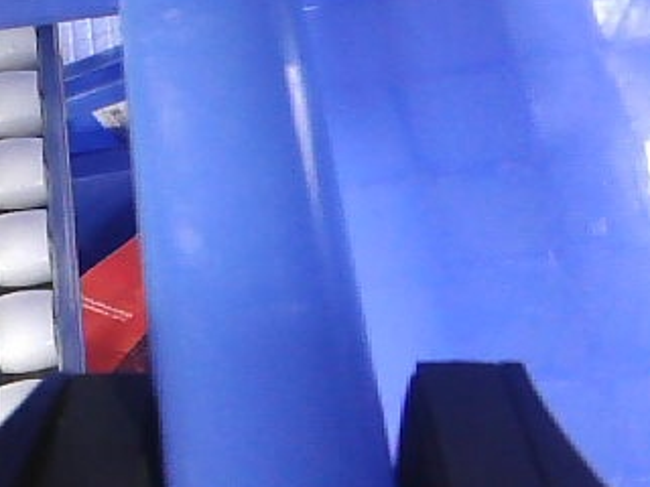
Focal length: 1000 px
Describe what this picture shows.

A close-up view past two dark gripper fingers shows a large, shiny blue plastic surface with a thick rim, with a column of white rollers and a red item with small print at the left.

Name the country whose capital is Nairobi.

Kenya

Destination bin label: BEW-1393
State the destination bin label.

The destination bin label is BEW-1393.

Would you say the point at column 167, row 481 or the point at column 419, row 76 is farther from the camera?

point at column 419, row 76

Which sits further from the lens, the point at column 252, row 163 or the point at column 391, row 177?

point at column 391, row 177

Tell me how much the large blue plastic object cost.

I can't tell its cost from the photo.

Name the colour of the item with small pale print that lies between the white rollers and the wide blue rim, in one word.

Red

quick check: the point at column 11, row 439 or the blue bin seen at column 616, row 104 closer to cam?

point at column 11, row 439

